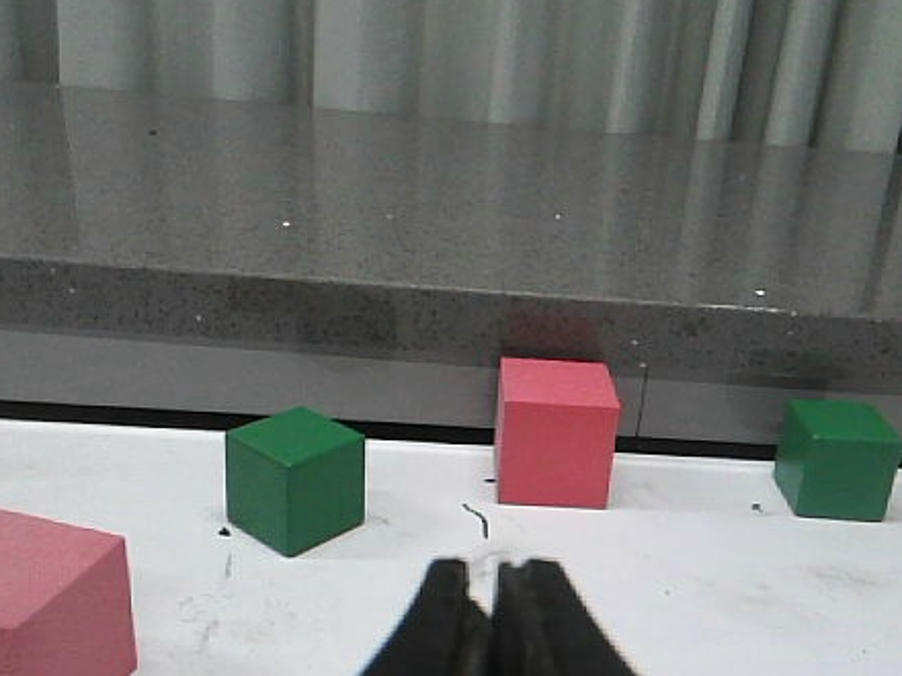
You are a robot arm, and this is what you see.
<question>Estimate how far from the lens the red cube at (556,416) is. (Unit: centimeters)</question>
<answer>50.6cm</answer>
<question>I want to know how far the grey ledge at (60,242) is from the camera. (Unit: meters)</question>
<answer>0.570m</answer>
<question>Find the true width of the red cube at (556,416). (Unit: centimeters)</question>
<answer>6.0cm</answer>
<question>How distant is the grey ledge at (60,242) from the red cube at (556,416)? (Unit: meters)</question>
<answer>0.299m</answer>
